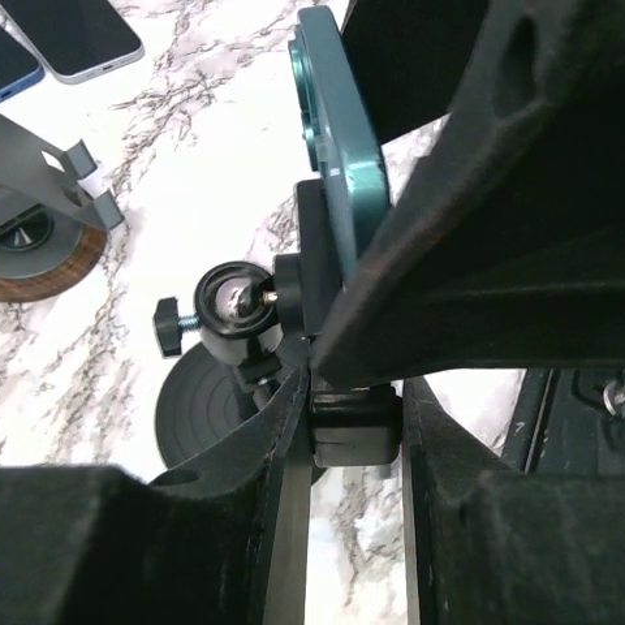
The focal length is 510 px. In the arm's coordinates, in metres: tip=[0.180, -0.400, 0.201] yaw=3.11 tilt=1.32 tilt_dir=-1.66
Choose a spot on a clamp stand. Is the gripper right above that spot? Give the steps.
Clamp stand: pixel (34, 228)
Where the gripper would land: (361, 382)
Error right in the image ≈ -0.187 m
Error up in the image ≈ 0.142 m
Image right, in the arm's axes = (cos(yaw), sin(yaw)) = (cos(3.11), sin(3.11)) = (-1.000, 0.032)
Image up, in the arm's axes = (-sin(yaw), cos(yaw)) = (-0.032, -1.000)
Move = error right · image right + error up · image up = -0.187 · (-1.000, 0.032) + 0.142 · (-0.032, -1.000) = (0.182, -0.148) m
Goal = tip + move = (0.180, -0.400) + (0.182, -0.148) = (0.362, -0.548) m
Distance to move = √(0.182² + (-0.148)²) = 0.235 m
Lined up (within 0.02 m)? 0.235 ≥ 0.02, so no
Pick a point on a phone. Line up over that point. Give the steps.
Phone: pixel (81, 38)
Where the gripper would land: (361, 382)
Error right in the image ≈ -0.199 m
Error up in the image ≈ 0.316 m
Image right, in the arm's axes = (cos(yaw), sin(yaw)) = (cos(3.11), sin(3.11)) = (-1.000, 0.032)
Image up, in the arm's axes = (-sin(yaw), cos(yaw)) = (-0.032, -1.000)
Move = error right · image right + error up · image up = -0.199 · (-1.000, 0.032) + 0.316 · (-0.032, -1.000) = (0.189, -0.322) m
Goal = tip + move = (0.180, -0.400) + (0.189, -0.322) = (0.369, -0.722) m
Distance to move = √(0.189² + (-0.322)²) = 0.373 m
Lined up before moving (within 0.02 m)? 0.373 ≥ 0.02, so no
